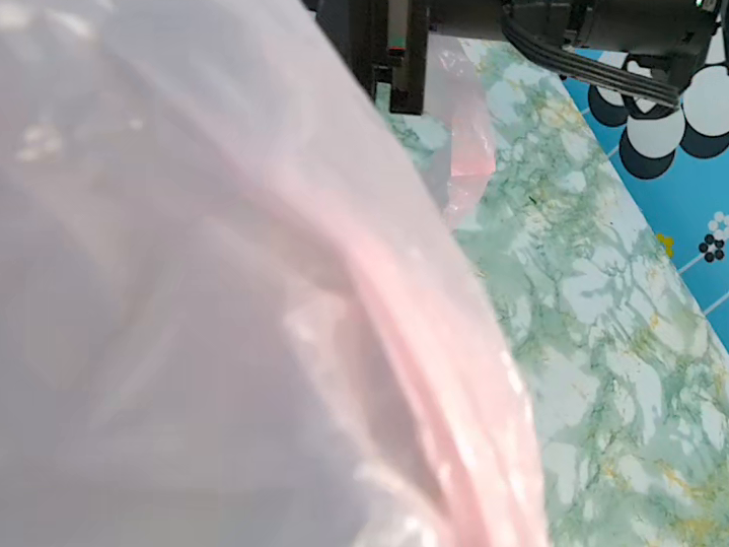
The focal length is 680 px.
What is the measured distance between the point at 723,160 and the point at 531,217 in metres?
0.299

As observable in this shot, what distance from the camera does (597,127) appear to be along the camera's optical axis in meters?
0.861

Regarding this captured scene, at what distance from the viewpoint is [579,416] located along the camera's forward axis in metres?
0.520

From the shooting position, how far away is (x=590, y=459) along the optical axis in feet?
1.644

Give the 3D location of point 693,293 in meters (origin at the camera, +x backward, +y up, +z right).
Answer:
(-0.787, -0.024, 0.411)

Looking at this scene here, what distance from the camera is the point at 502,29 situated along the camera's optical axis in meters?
0.220

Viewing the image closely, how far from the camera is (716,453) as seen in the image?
601mm

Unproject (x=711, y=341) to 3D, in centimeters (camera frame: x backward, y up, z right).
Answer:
(-70.9, -7.2, 39.1)

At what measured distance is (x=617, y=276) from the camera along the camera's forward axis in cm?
66.8

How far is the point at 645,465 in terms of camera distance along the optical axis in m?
0.532

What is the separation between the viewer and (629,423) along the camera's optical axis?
551mm

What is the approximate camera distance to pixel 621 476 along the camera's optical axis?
511 millimetres

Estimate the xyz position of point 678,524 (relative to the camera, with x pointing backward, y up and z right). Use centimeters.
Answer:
(-51.8, -18.7, 25.3)
